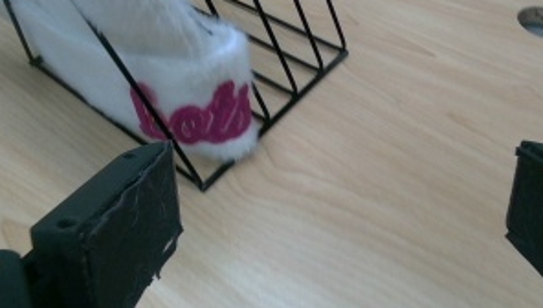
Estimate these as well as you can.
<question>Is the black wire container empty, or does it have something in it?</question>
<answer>The black wire container has a white, fuzzy item in it.</answer>
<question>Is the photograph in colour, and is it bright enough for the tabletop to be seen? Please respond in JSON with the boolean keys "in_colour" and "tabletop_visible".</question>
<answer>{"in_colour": true, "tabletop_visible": true}</answer>
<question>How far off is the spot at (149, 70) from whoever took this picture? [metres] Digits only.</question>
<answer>0.212</answer>
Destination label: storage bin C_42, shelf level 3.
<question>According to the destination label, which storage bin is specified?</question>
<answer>Storage bin C_42</answer>
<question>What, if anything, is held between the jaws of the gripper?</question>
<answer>Nothing is held.</answer>
